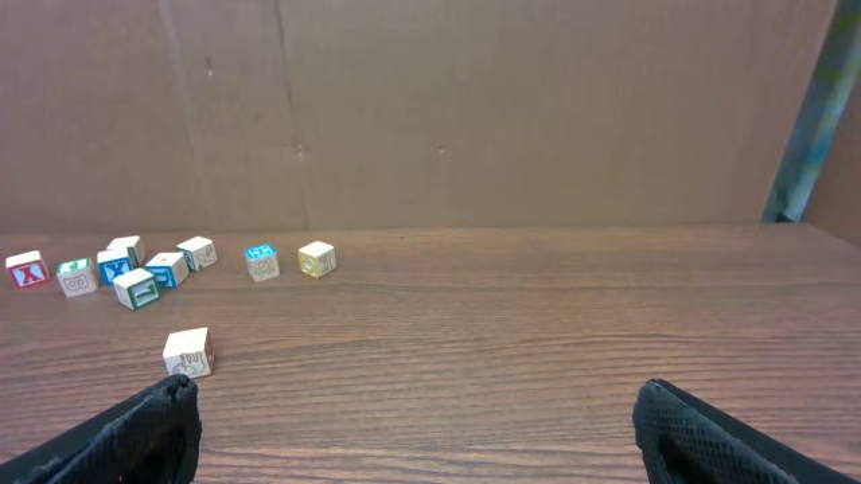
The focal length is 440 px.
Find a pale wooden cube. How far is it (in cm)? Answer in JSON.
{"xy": [318, 264], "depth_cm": 50.5}
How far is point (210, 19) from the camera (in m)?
0.53
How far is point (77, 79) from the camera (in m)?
0.56
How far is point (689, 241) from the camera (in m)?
0.58
